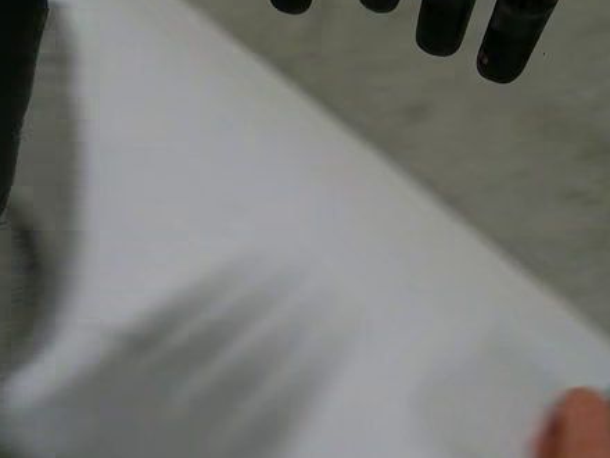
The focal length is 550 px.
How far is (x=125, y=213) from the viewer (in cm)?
33.5

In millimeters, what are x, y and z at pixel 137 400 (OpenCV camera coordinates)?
(-75, 77, 245)

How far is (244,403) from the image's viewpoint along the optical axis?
27.9cm

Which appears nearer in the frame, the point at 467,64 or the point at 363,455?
the point at 363,455

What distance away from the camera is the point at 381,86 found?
2.241 ft

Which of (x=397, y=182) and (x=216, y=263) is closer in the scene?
(x=216, y=263)

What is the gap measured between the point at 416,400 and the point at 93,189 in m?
0.246

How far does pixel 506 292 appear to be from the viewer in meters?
0.627

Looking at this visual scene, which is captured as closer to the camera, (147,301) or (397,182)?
(147,301)

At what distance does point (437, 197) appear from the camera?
69.4cm

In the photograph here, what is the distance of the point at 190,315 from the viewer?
0.301 meters

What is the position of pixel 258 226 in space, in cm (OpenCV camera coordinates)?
(-3.5, -0.2, 41.4)

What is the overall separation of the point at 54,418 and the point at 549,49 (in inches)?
23.54

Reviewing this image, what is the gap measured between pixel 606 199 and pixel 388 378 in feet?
1.320

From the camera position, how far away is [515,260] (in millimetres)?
679

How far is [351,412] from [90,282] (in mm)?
162

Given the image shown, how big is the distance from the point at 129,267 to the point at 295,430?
125 mm

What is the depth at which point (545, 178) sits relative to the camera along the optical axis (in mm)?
640

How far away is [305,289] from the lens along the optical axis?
1.272 ft

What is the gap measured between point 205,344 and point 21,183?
0.140m

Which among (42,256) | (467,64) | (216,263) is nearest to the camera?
(42,256)

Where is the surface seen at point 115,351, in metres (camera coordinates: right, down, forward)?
(-0.090, 0.058, 0.256)

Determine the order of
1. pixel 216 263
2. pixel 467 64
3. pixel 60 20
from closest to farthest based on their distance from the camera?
1. pixel 216 263
2. pixel 60 20
3. pixel 467 64
